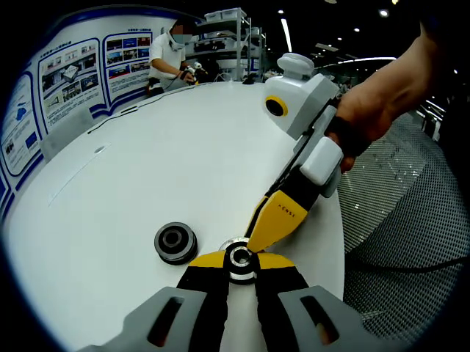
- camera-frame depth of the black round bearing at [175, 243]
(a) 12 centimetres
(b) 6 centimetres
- (a) 12 centimetres
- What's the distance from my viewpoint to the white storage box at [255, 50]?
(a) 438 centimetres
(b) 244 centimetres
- (b) 244 centimetres
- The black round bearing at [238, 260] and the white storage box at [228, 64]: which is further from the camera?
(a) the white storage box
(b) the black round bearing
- (a) the white storage box
